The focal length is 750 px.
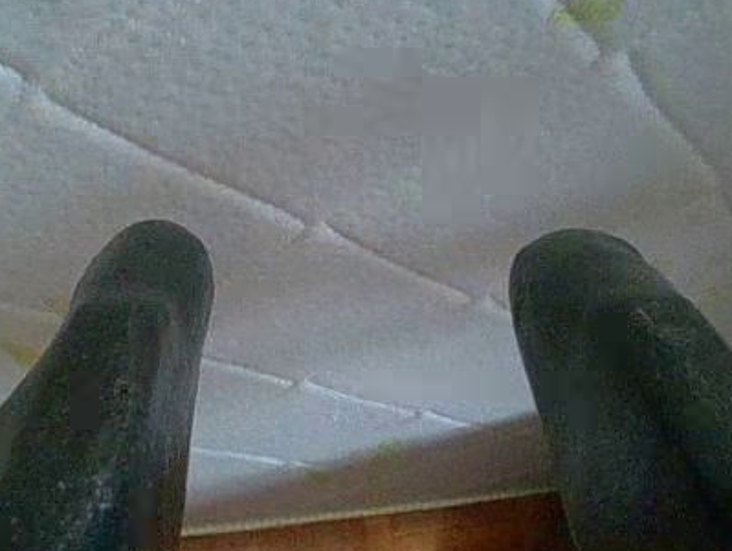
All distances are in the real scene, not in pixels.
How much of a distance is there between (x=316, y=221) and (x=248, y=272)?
3.9cm

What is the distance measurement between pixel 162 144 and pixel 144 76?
0.085 feet

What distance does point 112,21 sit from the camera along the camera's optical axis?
15.8 cm

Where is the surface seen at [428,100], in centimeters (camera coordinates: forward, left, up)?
(19.7, -1.6, 4.7)

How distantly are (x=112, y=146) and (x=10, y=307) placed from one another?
0.343 ft

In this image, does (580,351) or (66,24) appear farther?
(66,24)

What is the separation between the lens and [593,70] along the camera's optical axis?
0.20 m

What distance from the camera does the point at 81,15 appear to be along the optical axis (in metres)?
0.15

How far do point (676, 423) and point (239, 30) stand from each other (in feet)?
0.43

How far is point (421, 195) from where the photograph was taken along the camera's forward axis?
9.34 inches

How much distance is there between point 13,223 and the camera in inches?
8.55

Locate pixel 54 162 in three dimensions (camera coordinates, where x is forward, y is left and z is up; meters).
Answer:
(0.196, 0.086, 0.031)

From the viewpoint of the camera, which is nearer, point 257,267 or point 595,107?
point 595,107

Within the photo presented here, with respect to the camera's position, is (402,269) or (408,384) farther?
(408,384)

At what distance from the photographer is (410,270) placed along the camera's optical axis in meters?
0.28

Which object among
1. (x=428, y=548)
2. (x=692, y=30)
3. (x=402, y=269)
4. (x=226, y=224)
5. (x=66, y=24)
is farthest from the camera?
(x=428, y=548)

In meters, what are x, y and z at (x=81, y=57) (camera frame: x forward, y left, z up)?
(0.165, 0.066, 0.050)

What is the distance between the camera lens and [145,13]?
0.515 feet

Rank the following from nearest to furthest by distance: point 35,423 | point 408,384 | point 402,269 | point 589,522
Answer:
point 35,423
point 589,522
point 402,269
point 408,384

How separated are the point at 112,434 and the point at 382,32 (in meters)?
0.14

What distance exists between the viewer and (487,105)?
0.667 ft

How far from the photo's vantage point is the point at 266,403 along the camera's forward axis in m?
0.40

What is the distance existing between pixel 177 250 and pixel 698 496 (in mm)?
64
